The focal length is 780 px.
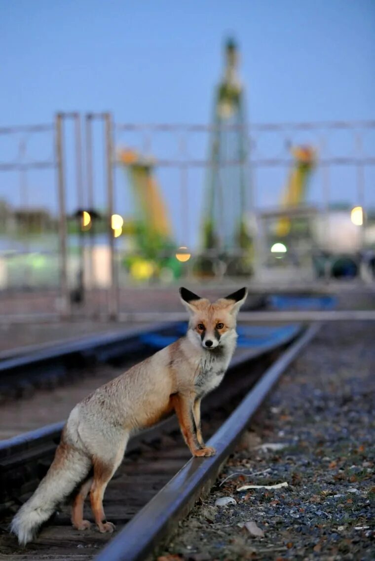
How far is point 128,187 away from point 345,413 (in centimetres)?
1462

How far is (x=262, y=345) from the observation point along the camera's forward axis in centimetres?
1338

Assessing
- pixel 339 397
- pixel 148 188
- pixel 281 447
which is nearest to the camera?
pixel 281 447

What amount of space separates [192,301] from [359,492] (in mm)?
1349

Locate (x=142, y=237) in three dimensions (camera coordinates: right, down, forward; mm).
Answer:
(-1358, -1306, 23406)

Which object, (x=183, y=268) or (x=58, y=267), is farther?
(x=58, y=267)

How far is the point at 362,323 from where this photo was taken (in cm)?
1930

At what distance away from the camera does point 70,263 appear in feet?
91.8

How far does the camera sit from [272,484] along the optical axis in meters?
4.44

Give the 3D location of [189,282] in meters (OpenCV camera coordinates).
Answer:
(0.06, 0.05, 20.38)

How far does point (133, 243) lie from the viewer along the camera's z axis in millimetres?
23984

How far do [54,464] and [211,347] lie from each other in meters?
1.00

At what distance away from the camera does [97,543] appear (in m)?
3.88

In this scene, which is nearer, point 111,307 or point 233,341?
point 233,341

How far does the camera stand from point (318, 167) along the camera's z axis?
688 inches

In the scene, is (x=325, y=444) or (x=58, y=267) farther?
(x=58, y=267)

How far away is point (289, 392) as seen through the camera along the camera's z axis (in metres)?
8.48

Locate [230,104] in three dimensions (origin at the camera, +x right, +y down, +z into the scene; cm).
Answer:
(155, -631, 2786)

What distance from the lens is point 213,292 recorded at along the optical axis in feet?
82.2

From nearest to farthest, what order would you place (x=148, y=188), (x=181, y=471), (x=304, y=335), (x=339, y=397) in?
(x=181, y=471) < (x=339, y=397) < (x=304, y=335) < (x=148, y=188)

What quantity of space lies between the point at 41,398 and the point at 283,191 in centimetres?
1457

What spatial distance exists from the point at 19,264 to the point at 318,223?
36.6 feet

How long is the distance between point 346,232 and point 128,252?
5515 millimetres
